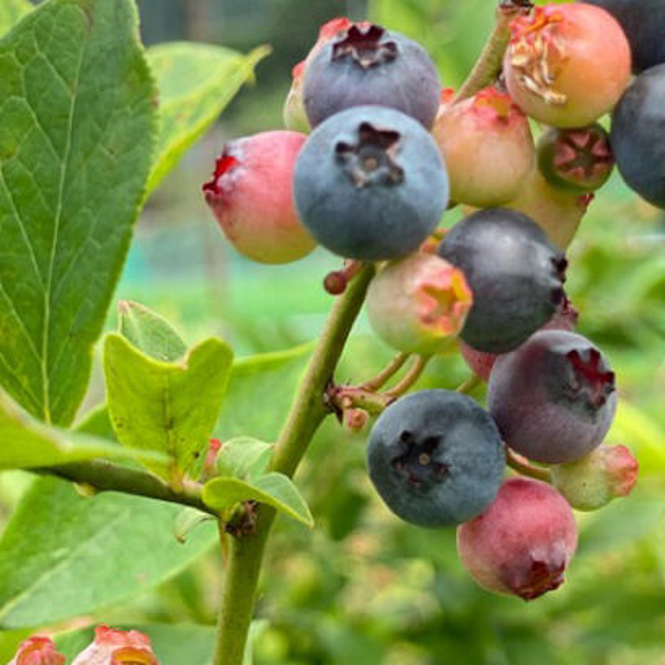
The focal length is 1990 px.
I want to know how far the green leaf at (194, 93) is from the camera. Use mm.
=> Its depth is about 248 millimetres.
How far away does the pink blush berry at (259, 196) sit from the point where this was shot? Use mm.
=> I'd estimate 187 millimetres.
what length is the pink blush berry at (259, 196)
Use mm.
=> 12 millimetres or so.
